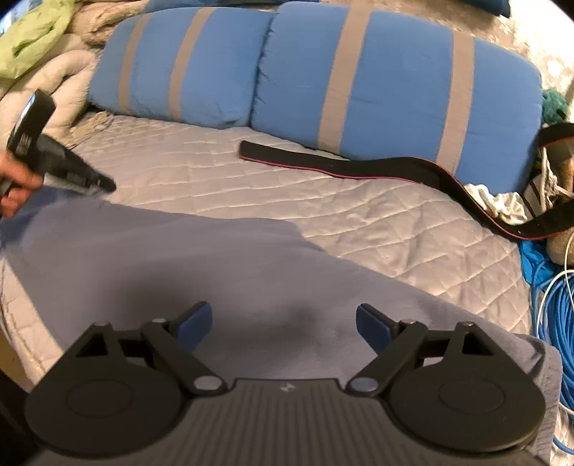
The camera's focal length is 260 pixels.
1. which is deeper the surface at <304, 90> or the surface at <490, 191>
A: the surface at <304, 90>
B: the surface at <490, 191>
A: the surface at <304, 90>
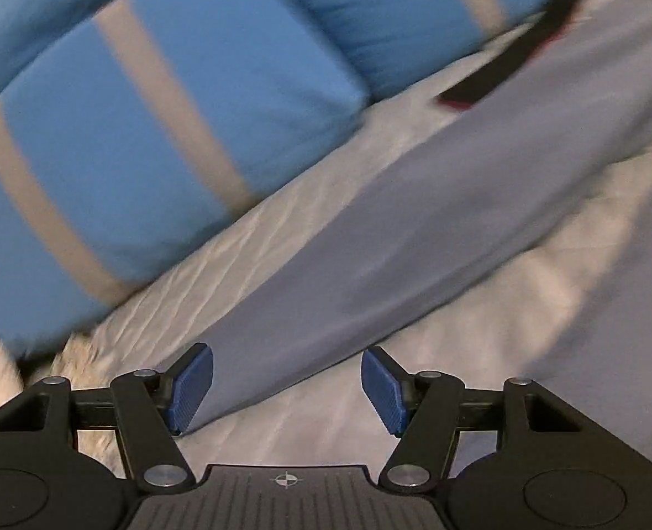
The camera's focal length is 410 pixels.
2. which is deeper the surface at <613, 85> or the surface at <594, 289>
A: the surface at <613, 85>
B: the surface at <594, 289>
A: the surface at <613, 85>
